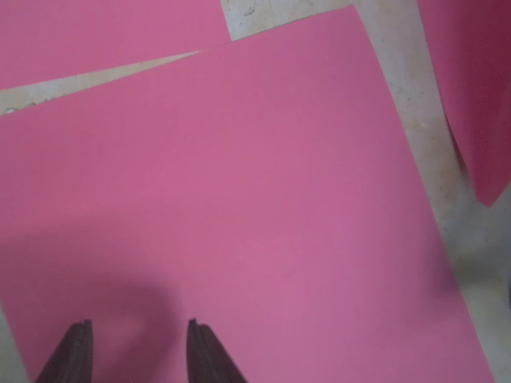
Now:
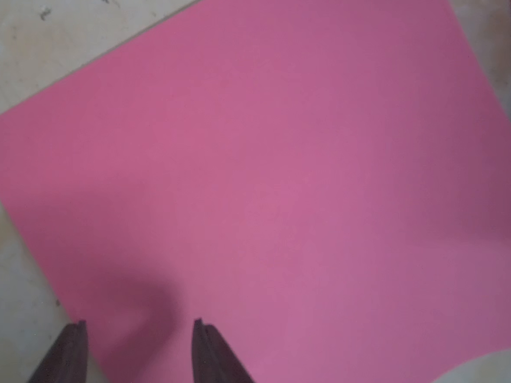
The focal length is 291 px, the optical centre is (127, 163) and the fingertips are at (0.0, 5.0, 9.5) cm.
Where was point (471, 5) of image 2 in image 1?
[413, 130]
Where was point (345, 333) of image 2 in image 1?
out of view
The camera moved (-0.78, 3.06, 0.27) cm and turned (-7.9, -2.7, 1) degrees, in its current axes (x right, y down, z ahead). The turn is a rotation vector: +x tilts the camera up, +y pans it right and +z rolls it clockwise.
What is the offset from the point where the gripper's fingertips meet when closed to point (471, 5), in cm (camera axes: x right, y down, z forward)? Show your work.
In image 1: (413, 130)
Lens distortion: small, but non-square pixels can throw off triangulation
Estimated depth ≈ 13.0 cm
Right of the camera ≈ 15.4 cm
Down from the camera ≈ -6.7 cm
Offset = (right, down, depth) − fingertips = (15.4, -6.7, 13.0) − (0.0, 5.0, 9.5) = (15.4, -11.7, 3.5) cm
Between the fingers? no
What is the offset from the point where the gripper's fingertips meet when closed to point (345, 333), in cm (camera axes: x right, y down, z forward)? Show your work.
In image 1: out of view, so can't triangulate
Estimated depth ≈ 12.1 cm
Right of the camera ≈ 9.0 cm
Down from the camera ≈ 6.6 cm
Offset = (right, down, depth) − fingertips = (9.0, 6.6, 12.1) − (0.0, 5.0, 9.5) = (9.0, 1.6, 2.6) cm
Between the fingers? no
